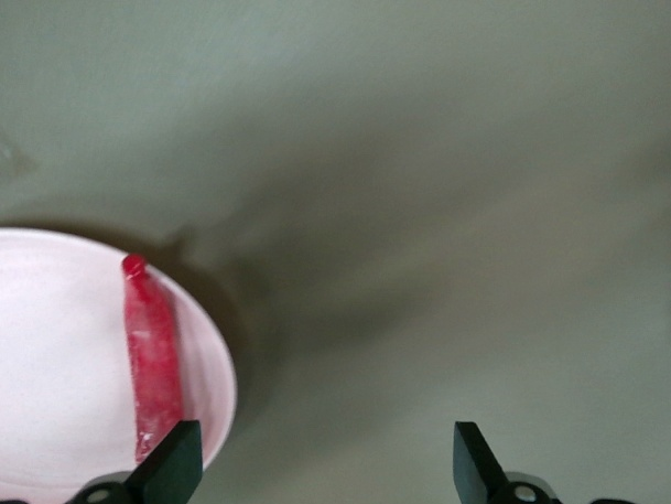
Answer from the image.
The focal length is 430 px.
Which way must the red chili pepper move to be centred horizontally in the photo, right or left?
Right.
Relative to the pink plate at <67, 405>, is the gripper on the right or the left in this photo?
Right.
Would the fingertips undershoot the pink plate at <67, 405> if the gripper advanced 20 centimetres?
No.
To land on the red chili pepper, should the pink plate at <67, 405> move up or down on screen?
Up.
